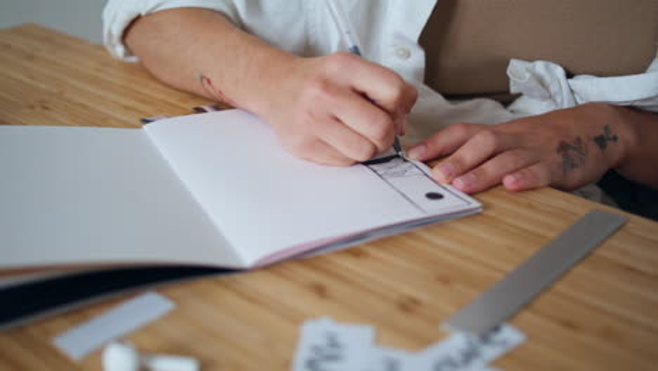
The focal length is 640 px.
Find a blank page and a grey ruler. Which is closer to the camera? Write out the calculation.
Blank page: at (272, 186), depth ≈ 39.0 cm
Grey ruler: at (534, 274), depth ≈ 34.3 cm
Comparison: 34.3 < 39.0
Closer: grey ruler
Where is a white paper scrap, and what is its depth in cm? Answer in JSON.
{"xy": [113, 325], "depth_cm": 30.1}
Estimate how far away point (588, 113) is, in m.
0.526
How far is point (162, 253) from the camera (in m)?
0.316
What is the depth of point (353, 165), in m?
0.430
